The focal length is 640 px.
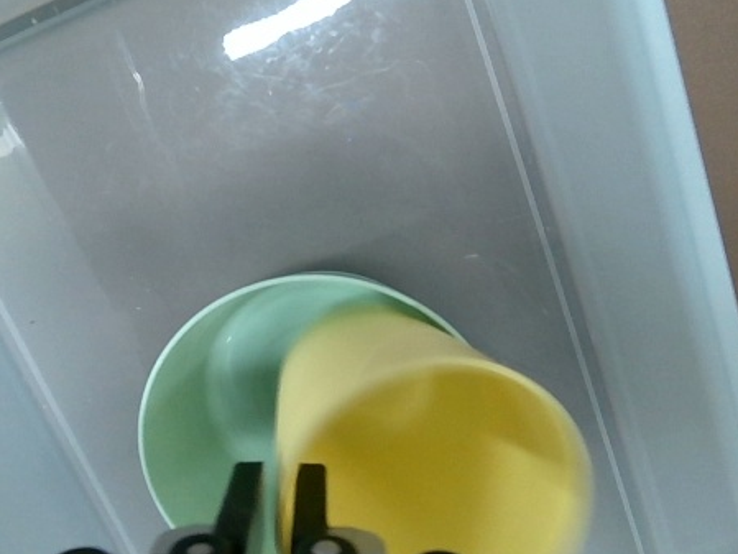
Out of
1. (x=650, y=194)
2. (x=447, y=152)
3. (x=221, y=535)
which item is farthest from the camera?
(x=447, y=152)

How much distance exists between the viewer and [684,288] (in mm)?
172

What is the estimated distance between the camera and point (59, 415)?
25.0cm

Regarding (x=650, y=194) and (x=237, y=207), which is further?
(x=237, y=207)

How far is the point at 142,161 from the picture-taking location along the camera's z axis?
219 mm

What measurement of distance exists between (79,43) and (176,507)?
0.162m

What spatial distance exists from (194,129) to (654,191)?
145mm

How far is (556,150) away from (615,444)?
0.119m

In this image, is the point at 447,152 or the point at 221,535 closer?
the point at 221,535

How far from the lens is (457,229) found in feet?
0.746

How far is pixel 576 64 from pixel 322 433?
14.8cm

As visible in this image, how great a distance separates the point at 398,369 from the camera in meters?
0.160

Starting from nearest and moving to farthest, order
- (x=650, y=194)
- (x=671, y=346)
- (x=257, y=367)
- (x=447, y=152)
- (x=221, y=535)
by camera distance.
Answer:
1. (x=221, y=535)
2. (x=650, y=194)
3. (x=671, y=346)
4. (x=447, y=152)
5. (x=257, y=367)

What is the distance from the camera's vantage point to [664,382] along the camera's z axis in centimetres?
20.8

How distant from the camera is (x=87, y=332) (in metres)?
0.240

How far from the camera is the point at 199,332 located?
218mm

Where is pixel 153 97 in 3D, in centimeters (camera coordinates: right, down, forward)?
(-7.4, -6.2, 21.2)

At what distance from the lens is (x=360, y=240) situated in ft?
0.749

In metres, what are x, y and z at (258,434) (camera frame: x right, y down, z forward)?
(-0.044, 0.062, 0.250)

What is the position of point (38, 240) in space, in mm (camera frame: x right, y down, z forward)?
(-123, -13, 228)

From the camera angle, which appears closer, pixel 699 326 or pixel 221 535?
pixel 221 535

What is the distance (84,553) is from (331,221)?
140 mm

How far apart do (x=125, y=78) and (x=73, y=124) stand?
0.026 meters
